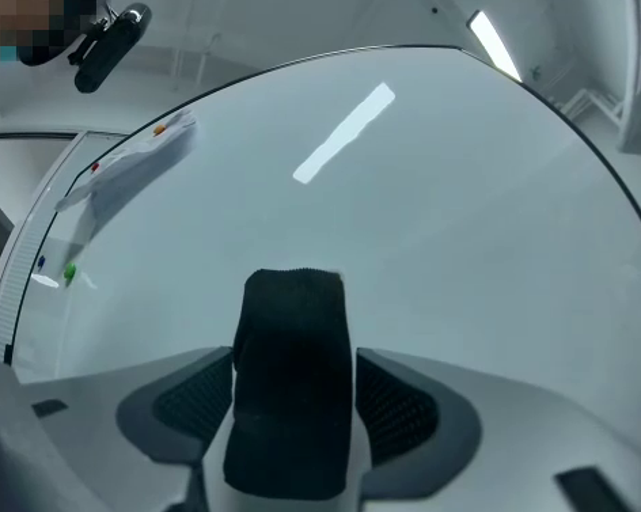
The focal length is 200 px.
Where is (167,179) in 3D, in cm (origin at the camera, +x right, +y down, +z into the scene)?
(-20.2, -10.3, 21.8)

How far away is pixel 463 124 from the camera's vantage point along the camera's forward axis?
0.191 metres

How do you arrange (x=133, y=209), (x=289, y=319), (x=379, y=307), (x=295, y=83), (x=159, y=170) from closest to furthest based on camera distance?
(x=289, y=319) < (x=379, y=307) < (x=133, y=209) < (x=159, y=170) < (x=295, y=83)

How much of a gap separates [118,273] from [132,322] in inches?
2.83

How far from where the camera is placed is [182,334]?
12.7 centimetres

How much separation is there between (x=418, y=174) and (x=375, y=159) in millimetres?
41

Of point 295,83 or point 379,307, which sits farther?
point 295,83

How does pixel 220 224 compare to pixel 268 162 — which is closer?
pixel 220 224

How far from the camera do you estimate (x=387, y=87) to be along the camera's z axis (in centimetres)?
24.3

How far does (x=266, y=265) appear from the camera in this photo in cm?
14.4

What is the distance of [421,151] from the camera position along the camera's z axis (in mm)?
177

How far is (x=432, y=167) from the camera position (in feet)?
0.547

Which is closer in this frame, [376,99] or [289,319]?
[289,319]

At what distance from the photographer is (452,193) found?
153mm

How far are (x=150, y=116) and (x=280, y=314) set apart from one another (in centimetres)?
179.8

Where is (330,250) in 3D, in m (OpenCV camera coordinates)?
(0.007, -0.004, 0.144)

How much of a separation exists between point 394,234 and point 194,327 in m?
0.160

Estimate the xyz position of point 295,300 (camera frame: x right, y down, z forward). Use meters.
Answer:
(-0.012, 0.023, 0.101)

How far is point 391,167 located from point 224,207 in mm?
157

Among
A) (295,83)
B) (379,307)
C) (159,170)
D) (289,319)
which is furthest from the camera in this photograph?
(295,83)

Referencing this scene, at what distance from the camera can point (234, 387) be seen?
0.096 meters

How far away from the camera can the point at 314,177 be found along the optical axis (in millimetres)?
177

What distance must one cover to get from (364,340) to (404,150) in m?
0.171
